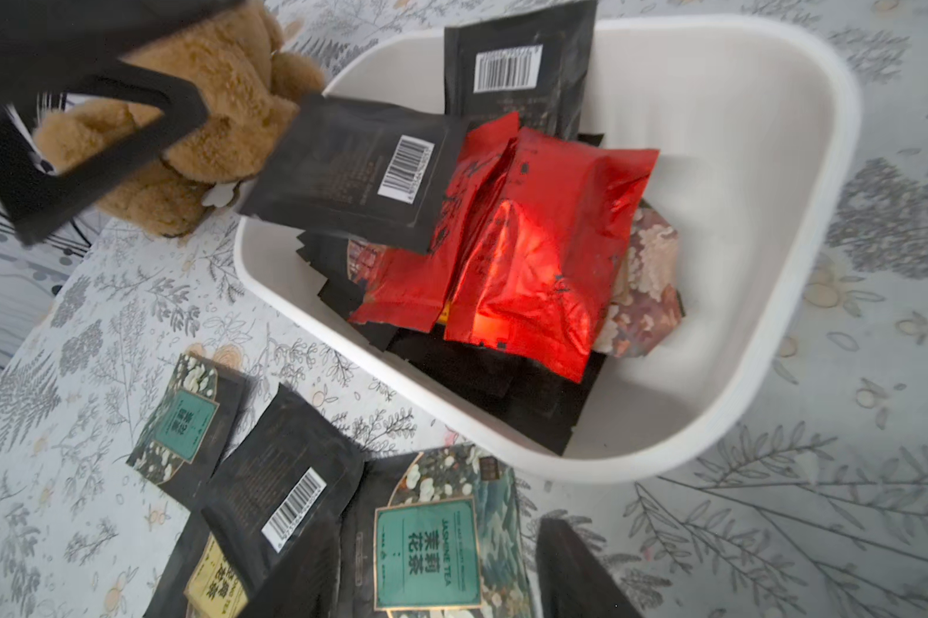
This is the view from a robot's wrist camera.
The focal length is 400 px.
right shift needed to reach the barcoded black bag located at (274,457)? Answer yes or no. No.
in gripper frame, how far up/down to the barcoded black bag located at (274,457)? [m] 0.076 metres down.
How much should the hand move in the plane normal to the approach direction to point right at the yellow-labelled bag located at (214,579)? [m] 0.116 metres left / 0.118 metres down.
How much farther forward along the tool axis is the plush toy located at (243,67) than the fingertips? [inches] 10.4 inches.
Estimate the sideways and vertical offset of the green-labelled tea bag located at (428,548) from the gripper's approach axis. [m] 0.005 metres left / 0.070 metres down.
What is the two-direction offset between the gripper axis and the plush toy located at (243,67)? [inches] 5.6 inches left / 4.3 inches up.
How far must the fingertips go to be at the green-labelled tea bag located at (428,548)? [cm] 8.4 centimetres.
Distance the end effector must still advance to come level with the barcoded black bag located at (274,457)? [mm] 100 millimetres.
